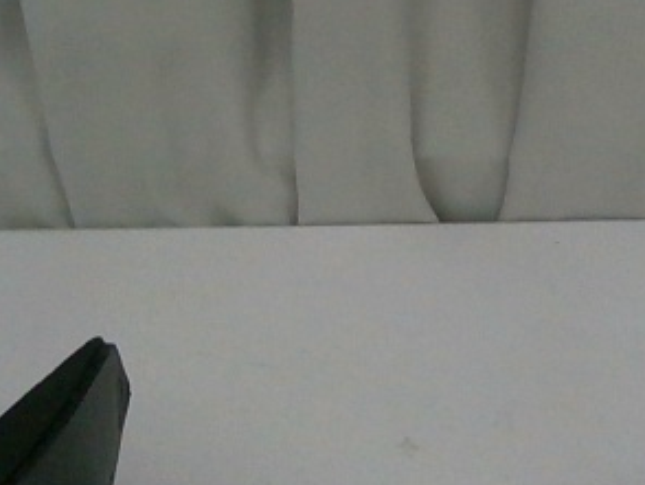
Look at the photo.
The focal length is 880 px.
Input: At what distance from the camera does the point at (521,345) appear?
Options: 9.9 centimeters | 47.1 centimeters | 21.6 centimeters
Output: 47.1 centimeters
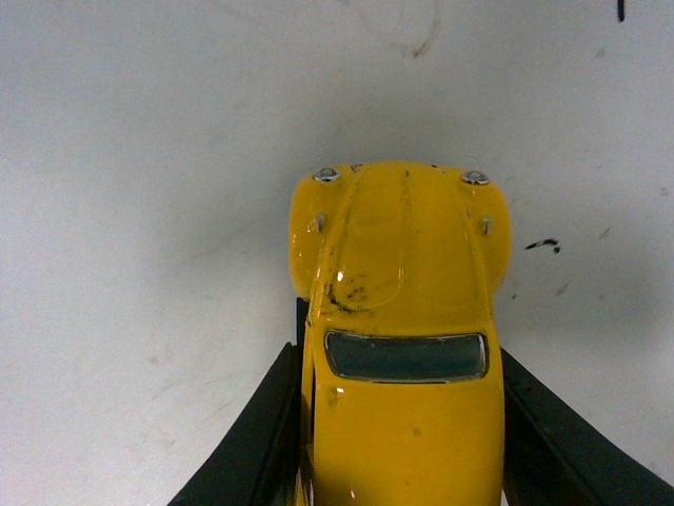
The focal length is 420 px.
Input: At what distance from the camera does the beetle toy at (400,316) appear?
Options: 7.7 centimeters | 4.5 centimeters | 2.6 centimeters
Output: 7.7 centimeters
